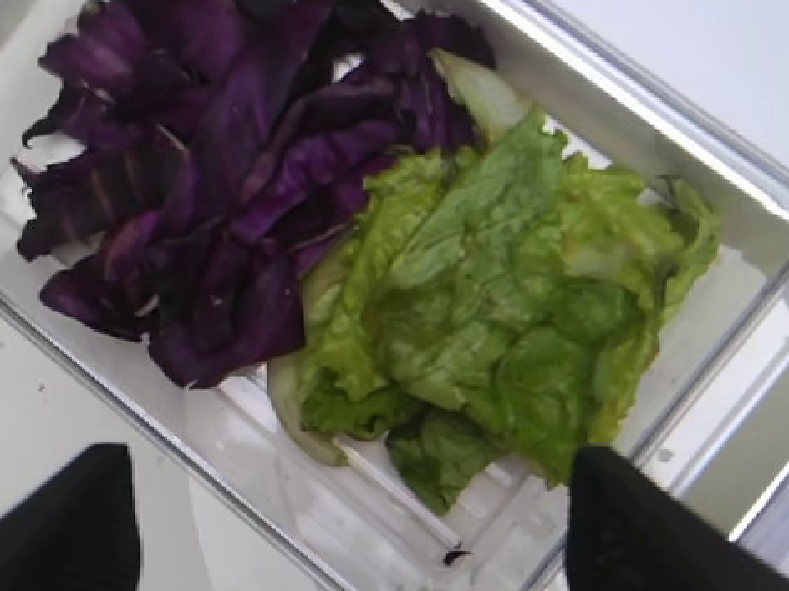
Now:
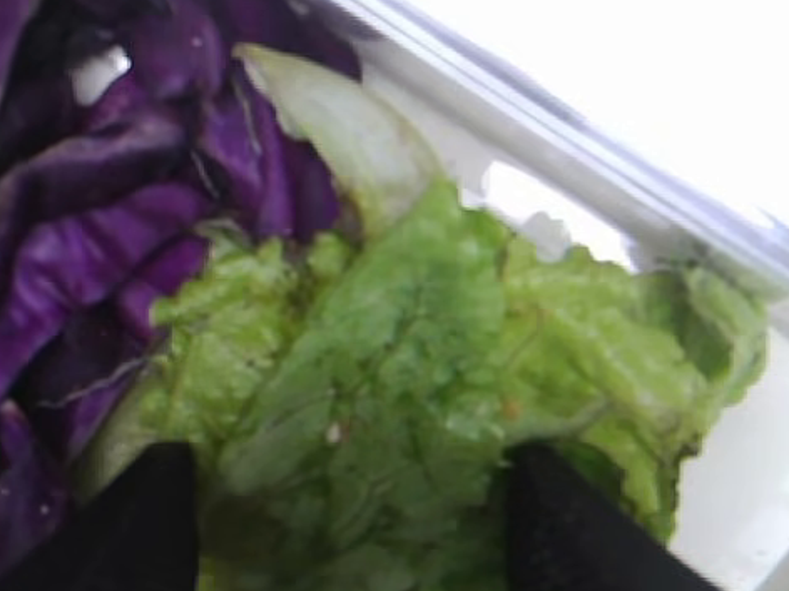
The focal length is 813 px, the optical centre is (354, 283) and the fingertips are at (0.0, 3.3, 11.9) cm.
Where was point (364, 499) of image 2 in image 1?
[475, 294]
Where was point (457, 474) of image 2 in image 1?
[532, 281]
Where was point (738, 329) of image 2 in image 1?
[702, 215]
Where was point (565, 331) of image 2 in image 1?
[603, 209]
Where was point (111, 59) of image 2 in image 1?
[351, 60]
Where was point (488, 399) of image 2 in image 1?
[554, 231]
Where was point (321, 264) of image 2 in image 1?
[463, 161]
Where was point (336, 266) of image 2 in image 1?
[471, 161]
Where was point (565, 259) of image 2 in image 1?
[605, 169]
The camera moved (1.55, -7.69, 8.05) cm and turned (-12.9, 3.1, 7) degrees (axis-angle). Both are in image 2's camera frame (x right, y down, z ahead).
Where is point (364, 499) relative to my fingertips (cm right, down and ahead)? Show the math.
In image 1: (475, 294)
Lens distortion: small
Without the rotation = (475, 294) rotated by (12.9, -3.1, -7) degrees = (422, 97)
Shift in y = 97 - 499 = -402 px
Pixels from centre = 97 - 283 = -186 px
Depth = (focal length * move down - pixels from centre * move ahead) / shift = (813 * (-7.69) - (-186) * 8.05) / (-402) = (-6251.97 - (-1497.3)) / (-402) = -4754.67 / (-402) = 11.8 cm
Right of the camera = (x - centre x) * depth / focal length = (364 - 354) * 11.8 / 813 = 0.1 cm
Down from the camera = (y - centre y) * depth / focal length = (499 - 283) * 11.8 / 813 = 3.1 cm
Offset = (right, down, depth) - fingertips = (0.1, 3.1, 11.8) - (0.0, 3.3, 11.9) = (0.1, -0.2, -0.1) cm
Would the fingertips close on that exact spot? yes
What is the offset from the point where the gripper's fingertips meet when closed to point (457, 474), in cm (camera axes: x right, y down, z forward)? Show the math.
In image 1: (532, 281)
Lens distortion: small
Without the rotation = (532, 281) rotated by (12.9, -3.1, -7) degrees = (478, 76)
Shift in y = 76 - 474 = -398 px
Pixels from centre = 76 - 283 = -207 px
Depth = (focal length * move down - pixels from centre * move ahead) / shift = (813 * (-7.69) - (-207) * 8.05) / (-398) = (-6251.97 - (-1666.35)) / (-398) = -4585.62 / (-398) = 11.5 cm
Right of the camera = (x - centre x) * depth / focal length = (457 - 354) * 11.5 / 813 = 1.5 cm
Down from the camera = (y - centre y) * depth / focal length = (474 - 283) * 11.5 / 813 = 2.7 cm
Offset = (right, down, depth) - fingertips = (1.5, 2.7, 11.5) - (0.0, 3.3, 11.9) = (1.5, -0.6, -0.4) cm
Would the fingertips close on that exact spot? yes
